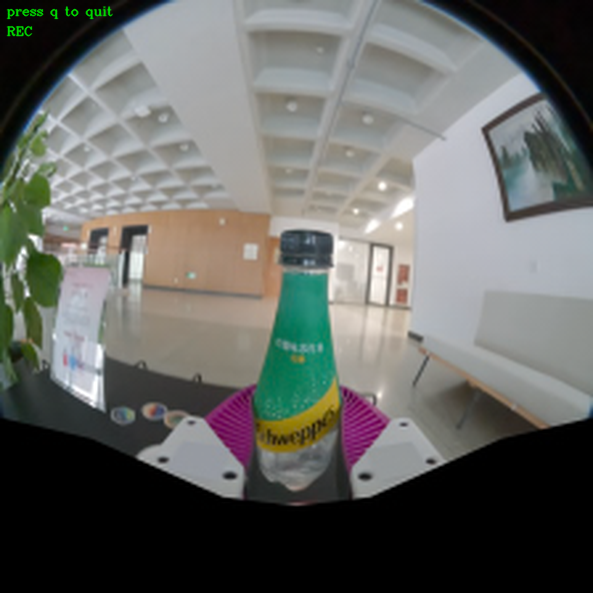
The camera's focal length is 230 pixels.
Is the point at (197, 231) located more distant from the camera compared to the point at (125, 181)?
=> Yep.
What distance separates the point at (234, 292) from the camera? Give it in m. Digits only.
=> 7.38
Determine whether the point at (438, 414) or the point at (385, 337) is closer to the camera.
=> point at (438, 414)
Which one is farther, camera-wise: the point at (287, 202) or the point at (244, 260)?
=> point at (244, 260)
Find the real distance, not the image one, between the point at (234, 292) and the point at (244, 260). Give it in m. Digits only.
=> 1.09
